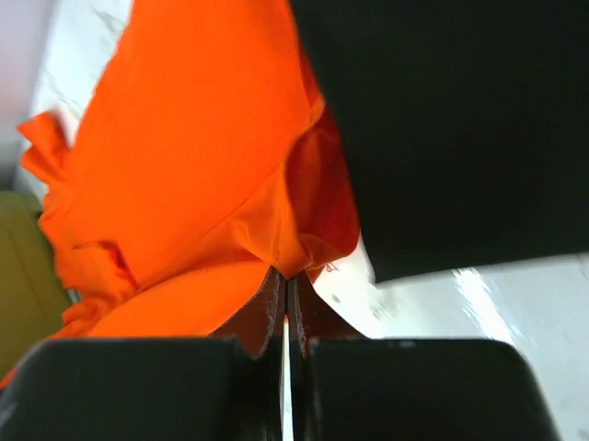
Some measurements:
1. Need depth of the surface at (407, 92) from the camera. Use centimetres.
15.4 cm
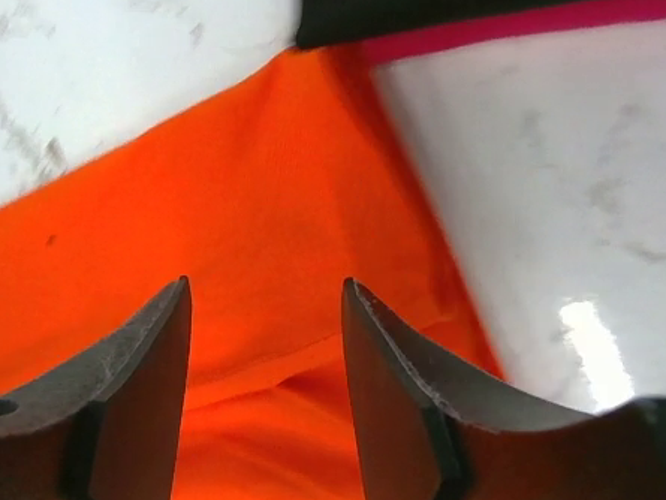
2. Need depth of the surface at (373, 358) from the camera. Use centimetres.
10.6 cm
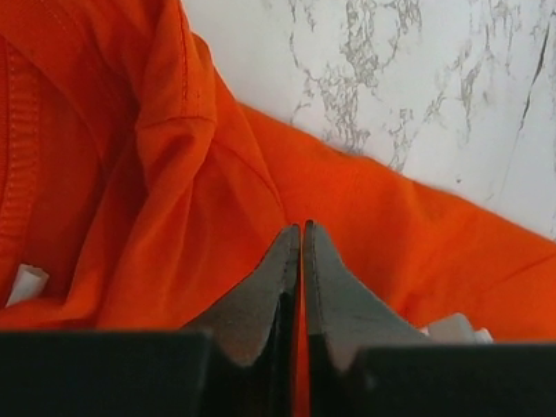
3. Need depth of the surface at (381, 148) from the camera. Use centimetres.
31.1 cm
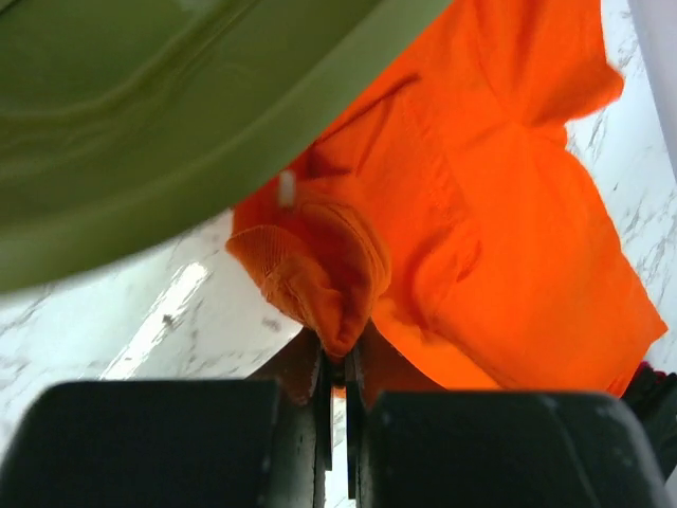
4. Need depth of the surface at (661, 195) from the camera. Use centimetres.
48.5 cm
